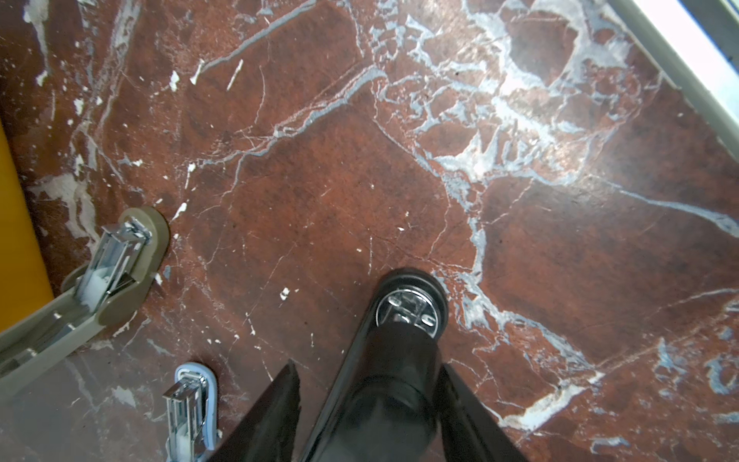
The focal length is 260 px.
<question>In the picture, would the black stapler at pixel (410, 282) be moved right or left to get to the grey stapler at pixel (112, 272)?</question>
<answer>Left</answer>
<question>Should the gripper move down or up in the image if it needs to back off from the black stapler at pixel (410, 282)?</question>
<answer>Down</answer>
